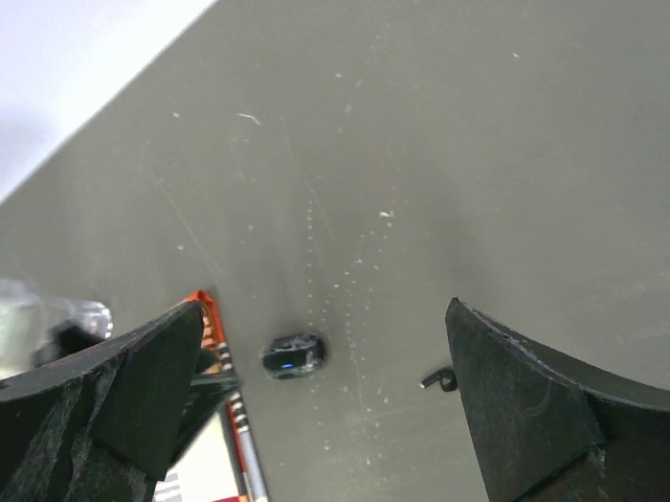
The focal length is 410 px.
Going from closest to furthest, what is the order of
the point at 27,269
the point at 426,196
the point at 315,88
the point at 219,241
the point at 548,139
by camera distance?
the point at 548,139 → the point at 426,196 → the point at 315,88 → the point at 219,241 → the point at 27,269

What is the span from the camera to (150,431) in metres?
0.105

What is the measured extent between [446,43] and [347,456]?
1.258 feet

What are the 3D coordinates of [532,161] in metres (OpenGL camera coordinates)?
(0.156, 0.073, -0.321)

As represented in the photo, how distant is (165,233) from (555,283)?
0.444 meters

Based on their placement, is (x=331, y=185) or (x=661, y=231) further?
(x=331, y=185)

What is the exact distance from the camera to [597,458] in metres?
0.066

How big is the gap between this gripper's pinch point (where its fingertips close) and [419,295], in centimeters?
21.6

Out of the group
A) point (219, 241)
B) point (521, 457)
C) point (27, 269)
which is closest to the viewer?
point (521, 457)

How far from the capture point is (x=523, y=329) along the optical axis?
1.009 feet

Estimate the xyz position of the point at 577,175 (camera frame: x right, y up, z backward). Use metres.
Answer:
(0.182, 0.059, -0.304)

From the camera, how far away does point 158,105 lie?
1.883 ft

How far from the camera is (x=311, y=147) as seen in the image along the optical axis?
43.0 cm

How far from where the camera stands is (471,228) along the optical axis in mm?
337

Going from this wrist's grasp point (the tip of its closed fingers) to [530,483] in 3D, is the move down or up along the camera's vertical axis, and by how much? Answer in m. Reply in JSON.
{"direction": "down", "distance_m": 0.029}

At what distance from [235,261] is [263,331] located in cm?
8.7

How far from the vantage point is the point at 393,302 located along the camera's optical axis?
361mm

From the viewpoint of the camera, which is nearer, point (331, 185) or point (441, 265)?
point (441, 265)

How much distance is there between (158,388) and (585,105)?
0.344 metres

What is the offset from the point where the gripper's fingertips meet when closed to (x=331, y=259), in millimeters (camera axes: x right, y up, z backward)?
(0, 15, -249)

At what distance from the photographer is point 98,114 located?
25.64 inches

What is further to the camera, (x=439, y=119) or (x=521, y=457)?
(x=439, y=119)

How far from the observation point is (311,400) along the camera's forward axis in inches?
15.26

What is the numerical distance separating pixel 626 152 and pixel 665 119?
30 mm

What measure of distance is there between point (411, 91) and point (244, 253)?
0.240 meters

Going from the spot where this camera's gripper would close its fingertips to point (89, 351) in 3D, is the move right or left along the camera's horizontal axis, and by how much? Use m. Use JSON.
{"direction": "left", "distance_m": 0.053}

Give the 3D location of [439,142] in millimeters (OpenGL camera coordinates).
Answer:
(92, 99, -361)
